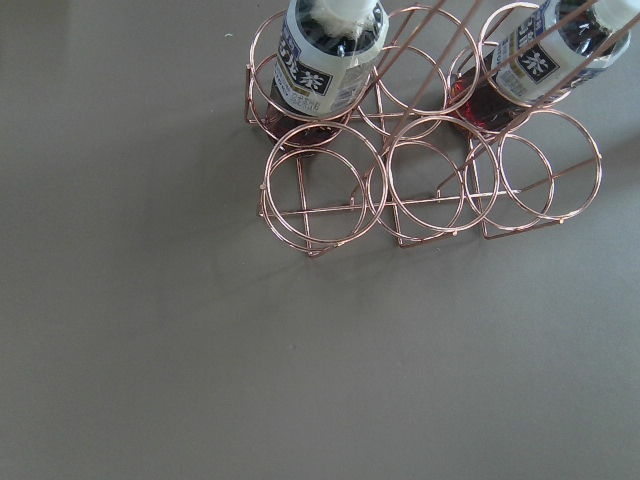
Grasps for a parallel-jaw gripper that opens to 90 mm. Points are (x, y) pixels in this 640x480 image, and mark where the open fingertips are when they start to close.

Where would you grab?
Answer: [[236, 57], [270, 69]]

